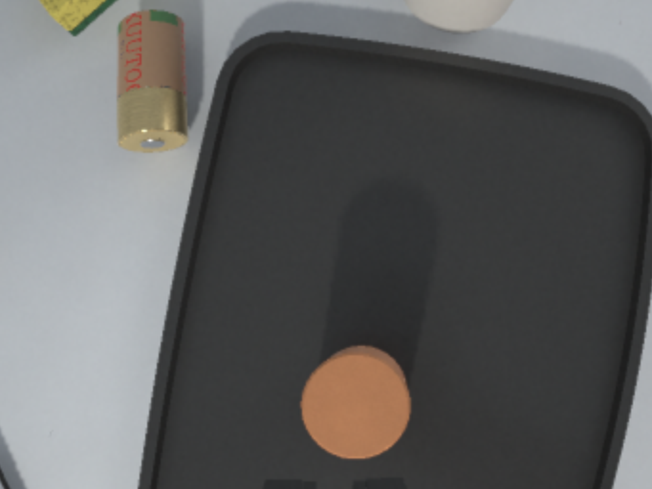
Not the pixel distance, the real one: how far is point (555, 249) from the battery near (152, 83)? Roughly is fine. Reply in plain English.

Looks like 8 in.

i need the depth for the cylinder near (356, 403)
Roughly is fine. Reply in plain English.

The depth is 8 in.

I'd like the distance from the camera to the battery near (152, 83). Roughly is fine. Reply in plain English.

About 10 in.

